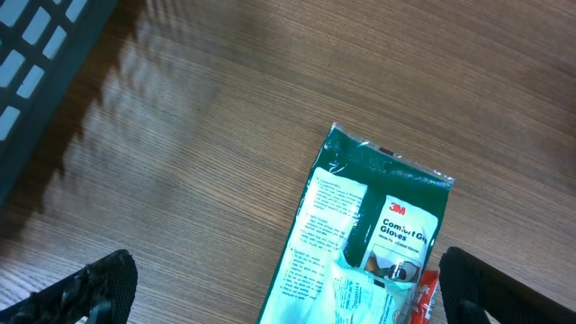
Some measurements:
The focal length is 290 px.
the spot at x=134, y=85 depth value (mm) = 283
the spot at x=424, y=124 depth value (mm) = 303
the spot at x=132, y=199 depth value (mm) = 265
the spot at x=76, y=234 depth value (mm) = 256
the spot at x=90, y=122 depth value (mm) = 273
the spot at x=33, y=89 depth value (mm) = 232
